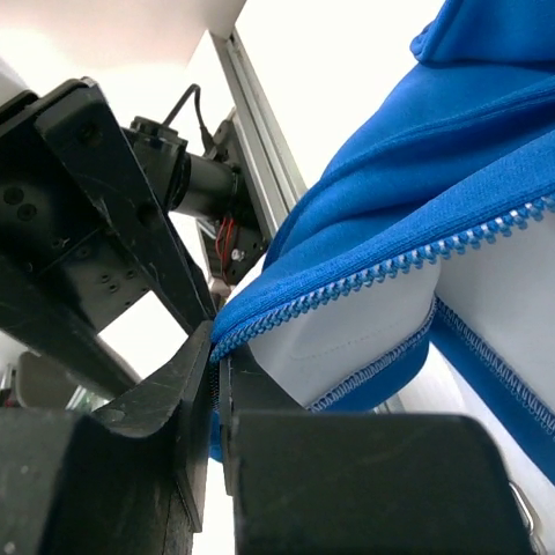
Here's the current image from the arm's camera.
Give a pixel on the zipper halves, and its distance along the optical axis in centimeters. -> (458, 243), 10 centimetres
